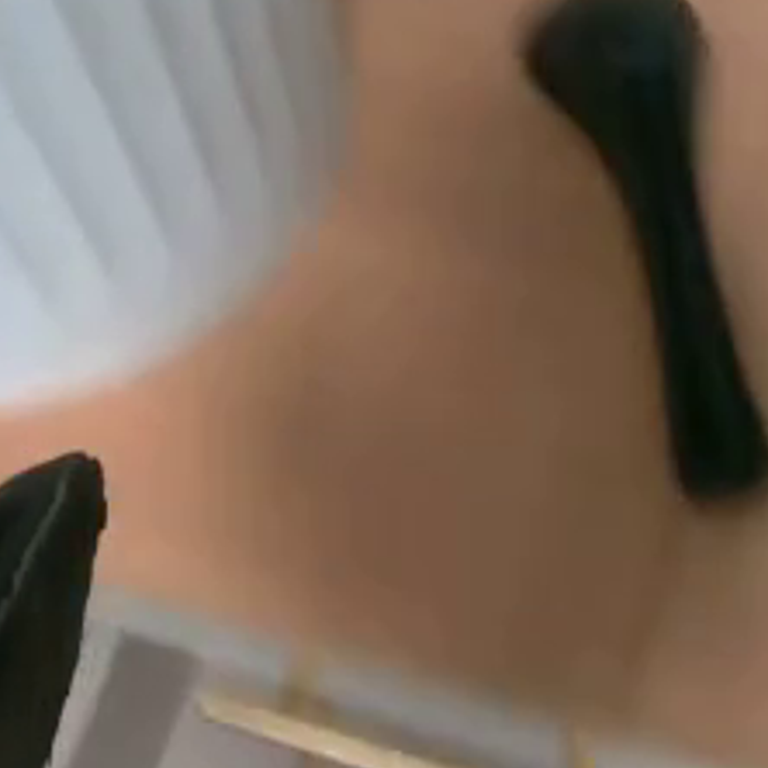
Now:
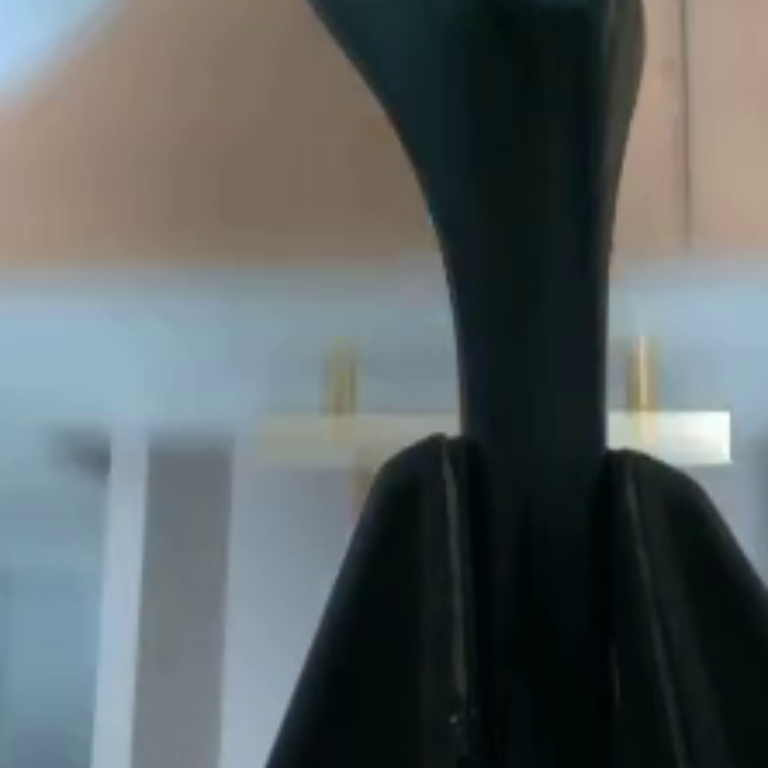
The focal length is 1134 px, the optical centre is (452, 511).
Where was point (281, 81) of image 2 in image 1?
[308, 453]
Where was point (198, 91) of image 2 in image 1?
[232, 439]
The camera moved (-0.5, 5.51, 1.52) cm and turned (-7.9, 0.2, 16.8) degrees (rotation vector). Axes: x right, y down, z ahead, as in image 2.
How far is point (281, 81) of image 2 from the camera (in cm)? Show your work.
Match in image 1: (308, 453)
Lens distortion: small
Corrected for the turn = (308, 453) rotated by (7.9, -0.2, -16.8) degrees = (268, 342)
Shift in y = 342 - 81 = 261 px
Pixels from centre = 342 - 511 = -169 px
Depth = (focal length × move down - pixels from centre × move ahead) / shift = (1134 × 5.51 - (-169) × 1.52) / 261 = (6248.34 - (-256.88)) / 261 = 6505.22 / 261 = 24.9 cm
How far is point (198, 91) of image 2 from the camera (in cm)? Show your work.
Match in image 1: (232, 439)
Lens distortion: small
Corrected for the turn = (232, 439) rotated by (7.9, -0.2, -16.8) degrees = (190, 351)
Shift in y = 351 - 91 = 260 px
Pixels from centre = 351 - 511 = -160 px
Depth = (focal length × move down - pixels from centre × move ahead) / shift = (1134 × 5.51 - (-160) × 1.52) / 260 = (6248.34 - (-243.2)) / 260 = 6491.54 / 260 = 25.0 cm
